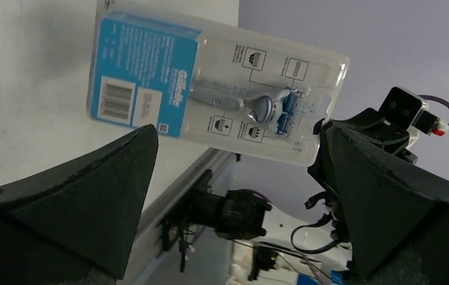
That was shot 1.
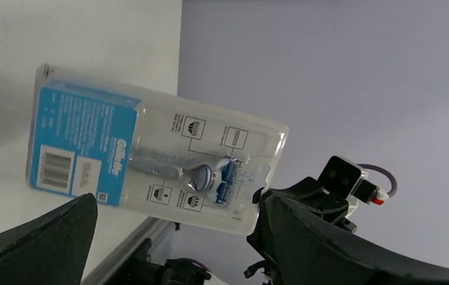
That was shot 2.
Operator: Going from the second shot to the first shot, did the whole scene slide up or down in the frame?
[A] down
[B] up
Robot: B
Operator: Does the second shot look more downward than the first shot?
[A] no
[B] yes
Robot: A
